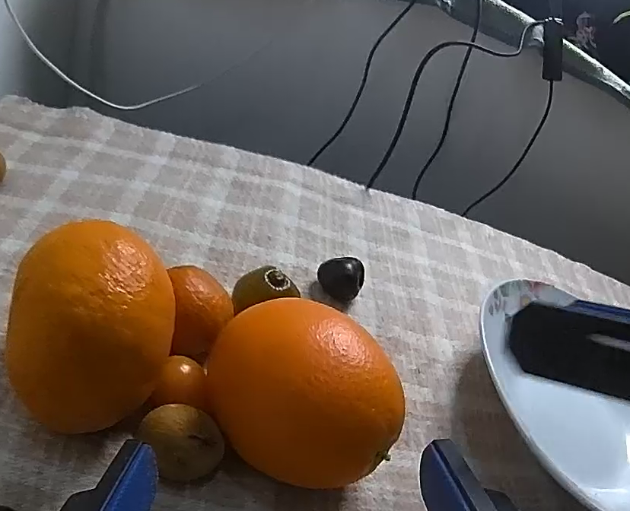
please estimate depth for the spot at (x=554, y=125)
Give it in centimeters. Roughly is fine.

Its depth is about 49 cm.

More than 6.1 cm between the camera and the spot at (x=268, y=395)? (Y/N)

Y

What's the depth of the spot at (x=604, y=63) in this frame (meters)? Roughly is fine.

About 1.04 m from the camera.

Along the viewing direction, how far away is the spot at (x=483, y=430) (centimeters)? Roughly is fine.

22 cm or so.

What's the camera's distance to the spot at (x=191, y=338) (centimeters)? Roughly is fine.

18 cm or so.

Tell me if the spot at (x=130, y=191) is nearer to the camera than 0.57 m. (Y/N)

Y

